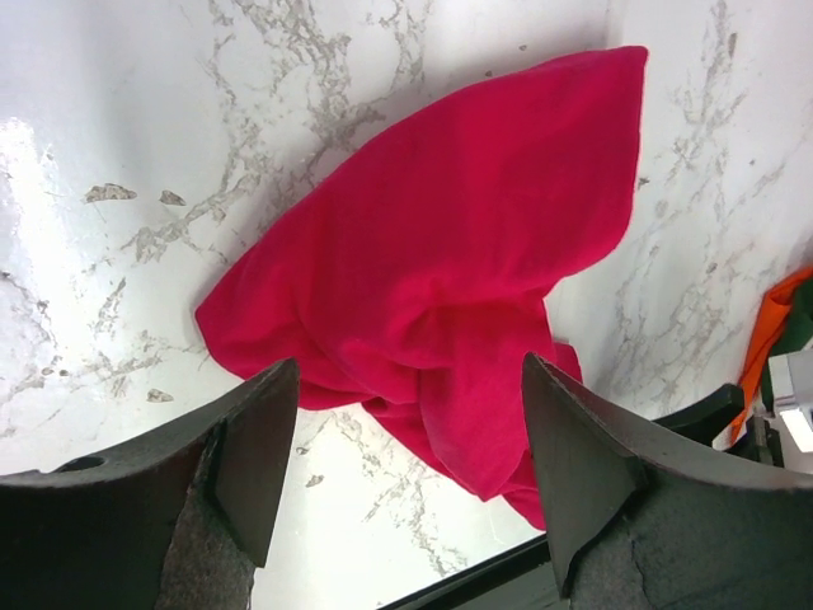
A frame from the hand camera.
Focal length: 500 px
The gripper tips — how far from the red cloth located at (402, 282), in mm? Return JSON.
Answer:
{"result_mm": 60}
